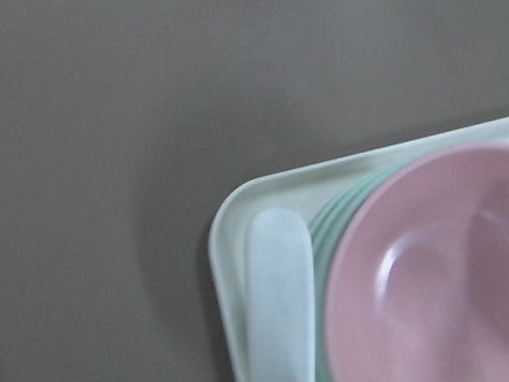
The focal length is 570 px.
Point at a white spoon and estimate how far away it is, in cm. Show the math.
Pixel: (279, 251)
Opposite edges: (247, 306), (313, 305)
Size in the image = sqrt((313 - 247)^2 + (306 - 305)^2) = 66 px
True size: about 1.6 cm
Distance = focal length * true size / size in the image = 570 * 1.6 / 66 = 13.8 cm
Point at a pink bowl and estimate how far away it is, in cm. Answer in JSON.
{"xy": [481, 285], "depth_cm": 29.4}
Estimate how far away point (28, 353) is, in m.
0.264
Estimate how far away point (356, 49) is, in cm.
36.7
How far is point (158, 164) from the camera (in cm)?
30.7
